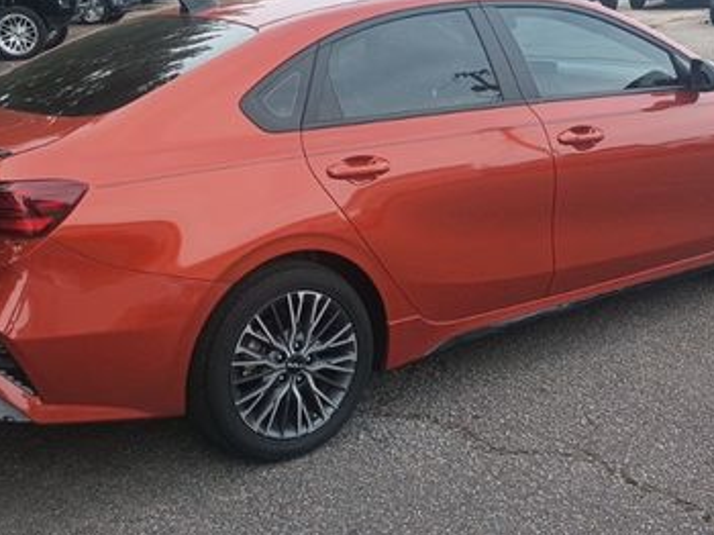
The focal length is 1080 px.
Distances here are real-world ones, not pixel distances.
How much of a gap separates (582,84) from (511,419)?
1.43 m

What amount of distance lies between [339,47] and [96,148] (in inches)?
39.2

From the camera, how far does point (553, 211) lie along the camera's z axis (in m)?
4.16

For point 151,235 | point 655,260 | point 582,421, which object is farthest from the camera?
point 655,260

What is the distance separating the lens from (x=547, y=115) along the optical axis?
418cm

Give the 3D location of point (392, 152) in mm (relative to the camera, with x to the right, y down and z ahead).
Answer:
(123, -399, 3720)

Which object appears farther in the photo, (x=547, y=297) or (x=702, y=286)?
(x=702, y=286)

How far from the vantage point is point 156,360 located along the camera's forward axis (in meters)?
3.31

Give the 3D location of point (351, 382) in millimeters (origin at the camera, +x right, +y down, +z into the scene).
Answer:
(-18, 394, 3757)

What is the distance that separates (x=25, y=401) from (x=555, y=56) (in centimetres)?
248

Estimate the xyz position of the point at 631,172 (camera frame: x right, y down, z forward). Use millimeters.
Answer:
(1112, -386, 4380)

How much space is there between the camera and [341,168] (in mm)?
3593

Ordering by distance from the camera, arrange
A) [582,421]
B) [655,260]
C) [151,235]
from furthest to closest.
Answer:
[655,260] > [582,421] > [151,235]

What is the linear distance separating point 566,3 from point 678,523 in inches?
88.4

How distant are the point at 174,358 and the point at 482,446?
1.11 metres

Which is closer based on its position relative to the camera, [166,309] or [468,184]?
[166,309]

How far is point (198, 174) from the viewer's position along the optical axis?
334 centimetres

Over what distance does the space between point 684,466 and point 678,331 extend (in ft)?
4.06

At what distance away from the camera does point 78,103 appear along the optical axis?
3565mm

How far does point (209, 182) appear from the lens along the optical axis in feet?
11.0

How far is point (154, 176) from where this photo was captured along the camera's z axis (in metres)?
3.28

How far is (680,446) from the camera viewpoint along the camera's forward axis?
3678mm
